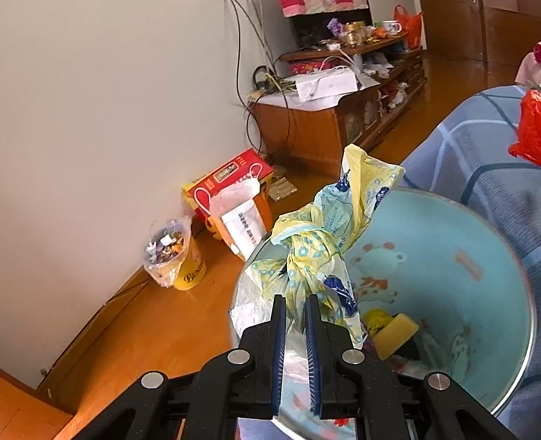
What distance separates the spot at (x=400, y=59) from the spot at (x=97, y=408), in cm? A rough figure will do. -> 244
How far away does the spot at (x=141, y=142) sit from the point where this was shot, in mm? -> 1025
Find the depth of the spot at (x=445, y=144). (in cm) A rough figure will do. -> 29
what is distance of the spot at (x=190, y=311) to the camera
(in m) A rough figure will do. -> 0.97
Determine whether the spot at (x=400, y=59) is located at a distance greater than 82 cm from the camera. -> Yes
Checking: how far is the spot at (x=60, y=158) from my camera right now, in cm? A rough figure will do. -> 80
